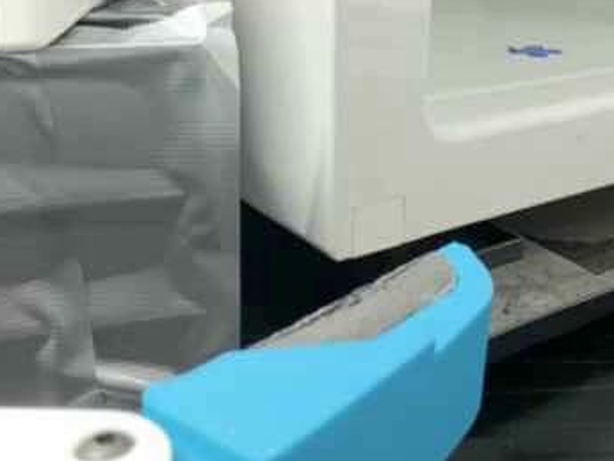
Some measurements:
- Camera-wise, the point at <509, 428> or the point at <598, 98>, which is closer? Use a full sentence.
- Looking at the point at <509, 428> and the point at <598, 98>, what sits nearer the lens is the point at <509, 428>.
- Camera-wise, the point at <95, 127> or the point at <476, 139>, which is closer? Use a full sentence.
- Looking at the point at <95, 127> and the point at <476, 139>, what sits nearer the lens is the point at <95, 127>.
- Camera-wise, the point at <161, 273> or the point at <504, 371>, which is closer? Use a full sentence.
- Looking at the point at <161, 273> and the point at <504, 371>, what sits nearer the lens is the point at <161, 273>.
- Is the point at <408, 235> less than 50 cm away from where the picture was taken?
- yes
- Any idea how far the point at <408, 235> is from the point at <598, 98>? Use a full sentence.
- In the real scene, the point at <408, 235> and the point at <598, 98> are separated by 9.5 cm, point to point.
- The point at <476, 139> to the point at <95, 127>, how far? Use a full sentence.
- The point at <476, 139> and the point at <95, 127> are 11.5 cm apart.
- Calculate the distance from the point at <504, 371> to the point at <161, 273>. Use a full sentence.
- The distance separating the point at <504, 371> and the point at <161, 273> is roughly 11.1 cm.
